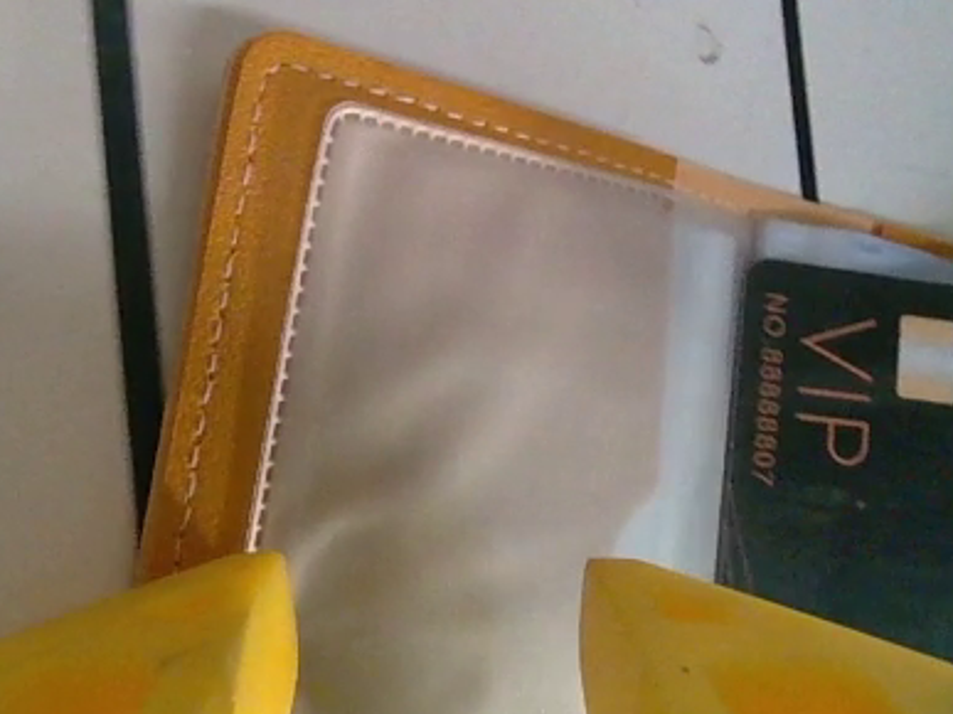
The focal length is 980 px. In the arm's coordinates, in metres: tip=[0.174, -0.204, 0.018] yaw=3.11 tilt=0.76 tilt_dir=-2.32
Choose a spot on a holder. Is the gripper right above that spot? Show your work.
Holder: at (222, 368)
Spot straight below the gripper: (373, 579)
Offset right in the picture ≈ -0.017 m
Offset up in the picture ≈ 0.022 m
Picture right, in the arm's axes = (cos(yaw), sin(yaw)) = (cos(3.11), sin(3.11)) = (-1.000, 0.032)
Picture up, in the arm's axes = (-sin(yaw), cos(yaw)) = (-0.032, -1.000)
Move = offset right × picture right + offset up × picture up = -0.017 × (-1.000, 0.032) + 0.022 × (-0.032, -1.000) = (0.016, -0.023) m
Target = tip + move = (0.174, -0.204) + (0.016, -0.023) = (0.190, -0.227) m
Distance to move = √(0.016² + (-0.023)²) = 0.028 m
Lined up (within 0.02 m)? 0.028 ≥ 0.02, so no
